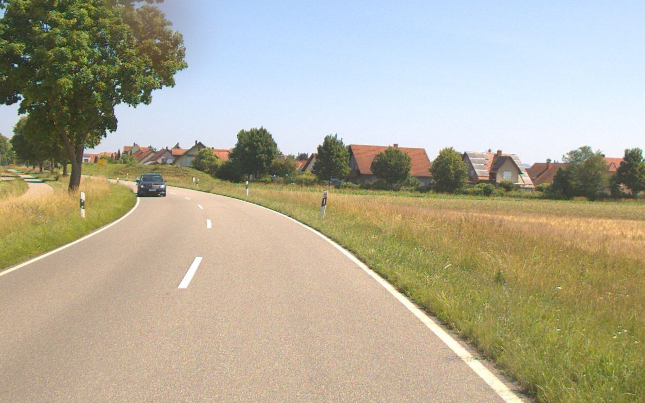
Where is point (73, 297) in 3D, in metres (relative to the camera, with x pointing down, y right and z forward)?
(1.14, -3.11, 9.78)

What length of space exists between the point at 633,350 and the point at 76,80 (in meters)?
32.0

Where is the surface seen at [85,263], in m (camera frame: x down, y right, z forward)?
(1.02, -4.13, 13.61)

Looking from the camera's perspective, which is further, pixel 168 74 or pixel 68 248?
pixel 168 74

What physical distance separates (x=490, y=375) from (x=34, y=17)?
35217 mm

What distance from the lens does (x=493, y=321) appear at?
23.4 feet

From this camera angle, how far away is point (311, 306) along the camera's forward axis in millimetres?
9257

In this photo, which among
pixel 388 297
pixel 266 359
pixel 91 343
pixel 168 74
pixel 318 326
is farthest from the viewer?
pixel 168 74

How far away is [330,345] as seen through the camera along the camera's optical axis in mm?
7192

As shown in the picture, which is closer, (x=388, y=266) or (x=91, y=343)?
(x=91, y=343)

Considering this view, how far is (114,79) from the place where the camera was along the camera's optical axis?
36.7m

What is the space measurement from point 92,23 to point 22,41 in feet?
11.3

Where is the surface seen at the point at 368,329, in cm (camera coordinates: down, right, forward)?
(122, 46, 793)

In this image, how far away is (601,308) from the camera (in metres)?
8.43

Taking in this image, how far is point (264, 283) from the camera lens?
11168mm

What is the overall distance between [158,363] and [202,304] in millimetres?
2857

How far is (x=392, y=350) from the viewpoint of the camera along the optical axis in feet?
23.4

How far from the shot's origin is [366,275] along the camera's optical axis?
12223mm

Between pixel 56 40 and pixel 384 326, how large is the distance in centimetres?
3081

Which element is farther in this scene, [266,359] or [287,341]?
[287,341]

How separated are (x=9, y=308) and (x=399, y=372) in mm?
5007

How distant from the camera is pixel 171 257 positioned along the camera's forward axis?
14.5 metres

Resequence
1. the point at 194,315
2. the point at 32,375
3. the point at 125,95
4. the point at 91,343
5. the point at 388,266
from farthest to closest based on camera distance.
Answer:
the point at 125,95 → the point at 388,266 → the point at 194,315 → the point at 91,343 → the point at 32,375
